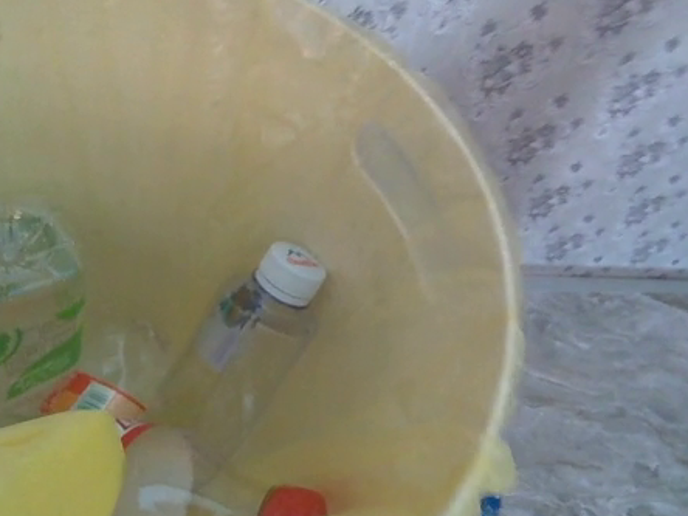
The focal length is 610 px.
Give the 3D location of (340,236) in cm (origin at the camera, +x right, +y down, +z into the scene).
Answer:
(-0.1, -1.1, 29.8)

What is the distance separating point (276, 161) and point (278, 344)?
0.311 ft

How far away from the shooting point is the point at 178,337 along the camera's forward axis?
393 millimetres

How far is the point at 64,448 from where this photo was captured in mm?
87

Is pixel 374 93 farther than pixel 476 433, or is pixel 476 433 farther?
pixel 374 93

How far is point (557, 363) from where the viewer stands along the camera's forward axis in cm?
55.8

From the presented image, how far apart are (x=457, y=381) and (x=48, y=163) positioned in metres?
0.234

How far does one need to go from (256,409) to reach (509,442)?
0.244 meters

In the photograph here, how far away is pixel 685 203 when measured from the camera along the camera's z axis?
1.885 feet

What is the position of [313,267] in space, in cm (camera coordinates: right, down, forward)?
(-1.5, 0.4, 31.0)

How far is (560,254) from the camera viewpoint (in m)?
0.618

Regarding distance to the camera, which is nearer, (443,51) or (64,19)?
(64,19)

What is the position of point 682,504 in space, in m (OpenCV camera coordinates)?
(0.290, 0.212, 0.505)

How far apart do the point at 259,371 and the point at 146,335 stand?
0.095 meters

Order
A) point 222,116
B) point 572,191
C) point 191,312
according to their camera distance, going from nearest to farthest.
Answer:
point 222,116 → point 191,312 → point 572,191

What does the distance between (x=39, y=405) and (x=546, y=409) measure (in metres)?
0.386

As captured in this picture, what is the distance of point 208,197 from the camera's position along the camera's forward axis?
13.10 inches

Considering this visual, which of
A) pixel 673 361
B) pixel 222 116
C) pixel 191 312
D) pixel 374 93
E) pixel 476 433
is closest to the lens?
pixel 476 433

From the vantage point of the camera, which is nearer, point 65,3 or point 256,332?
point 65,3

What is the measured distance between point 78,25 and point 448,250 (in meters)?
0.184

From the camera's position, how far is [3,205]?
315 mm

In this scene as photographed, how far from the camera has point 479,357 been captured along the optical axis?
185 millimetres

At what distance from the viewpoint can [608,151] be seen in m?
0.491
